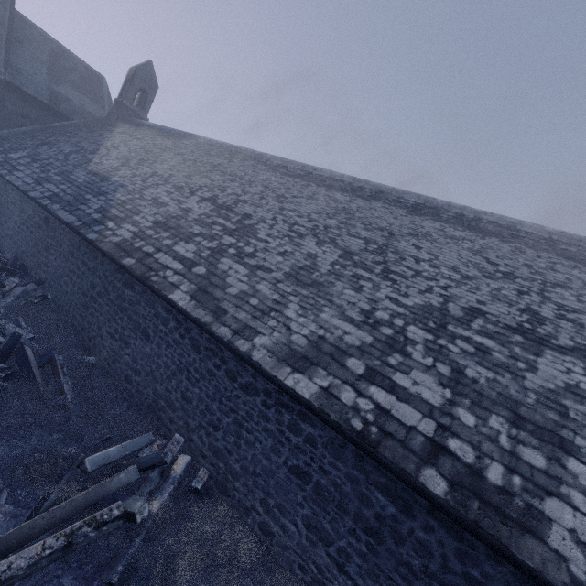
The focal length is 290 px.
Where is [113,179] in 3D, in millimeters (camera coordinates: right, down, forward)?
(-7260, -4586, 11883)

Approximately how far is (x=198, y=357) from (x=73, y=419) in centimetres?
257

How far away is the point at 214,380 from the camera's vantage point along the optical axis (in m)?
5.89

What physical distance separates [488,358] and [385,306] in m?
2.10

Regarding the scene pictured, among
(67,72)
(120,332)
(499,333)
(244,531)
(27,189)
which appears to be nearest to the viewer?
(244,531)

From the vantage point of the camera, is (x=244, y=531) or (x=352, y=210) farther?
(x=352, y=210)

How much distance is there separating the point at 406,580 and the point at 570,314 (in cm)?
606

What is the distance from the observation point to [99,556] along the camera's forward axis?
3.88 m

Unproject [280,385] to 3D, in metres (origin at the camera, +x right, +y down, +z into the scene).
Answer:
(-0.21, 1.57, 4.99)

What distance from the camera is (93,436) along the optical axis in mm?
5562

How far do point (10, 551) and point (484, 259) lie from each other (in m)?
10.5

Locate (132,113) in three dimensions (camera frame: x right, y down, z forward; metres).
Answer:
(-11.20, -12.54, 20.42)

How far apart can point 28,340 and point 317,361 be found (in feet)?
22.4

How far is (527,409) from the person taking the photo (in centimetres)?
459

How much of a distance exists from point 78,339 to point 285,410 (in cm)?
667

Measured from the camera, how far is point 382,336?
5742 mm

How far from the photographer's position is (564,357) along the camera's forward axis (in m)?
5.38

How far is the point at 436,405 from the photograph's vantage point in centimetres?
466

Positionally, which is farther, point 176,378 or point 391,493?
point 176,378

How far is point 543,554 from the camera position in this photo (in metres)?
3.31

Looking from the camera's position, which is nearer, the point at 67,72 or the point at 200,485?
the point at 200,485

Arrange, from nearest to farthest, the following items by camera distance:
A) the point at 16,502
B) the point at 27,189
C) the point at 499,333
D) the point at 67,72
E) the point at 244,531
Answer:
the point at 16,502
the point at 244,531
the point at 499,333
the point at 27,189
the point at 67,72

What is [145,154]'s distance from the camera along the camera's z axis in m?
14.4
